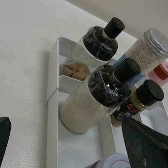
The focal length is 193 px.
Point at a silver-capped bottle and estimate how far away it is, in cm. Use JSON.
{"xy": [149, 48], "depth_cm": 31.5}
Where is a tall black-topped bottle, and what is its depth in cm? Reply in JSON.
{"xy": [102, 40], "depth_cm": 30.0}
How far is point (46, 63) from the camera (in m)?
0.379
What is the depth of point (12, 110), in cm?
28.8
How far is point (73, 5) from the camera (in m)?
0.572
